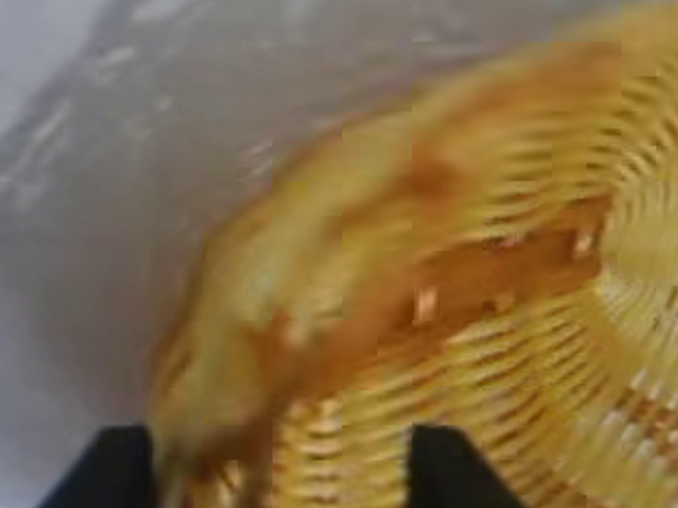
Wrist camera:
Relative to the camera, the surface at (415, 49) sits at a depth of 20.4 cm.
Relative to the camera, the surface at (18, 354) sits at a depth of 17.5 cm.
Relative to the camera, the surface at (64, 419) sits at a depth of 18.3 cm.
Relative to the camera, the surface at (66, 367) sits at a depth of 18.0 cm.
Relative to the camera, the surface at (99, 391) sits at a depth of 18.5 cm.
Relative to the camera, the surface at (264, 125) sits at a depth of 19.0 cm.
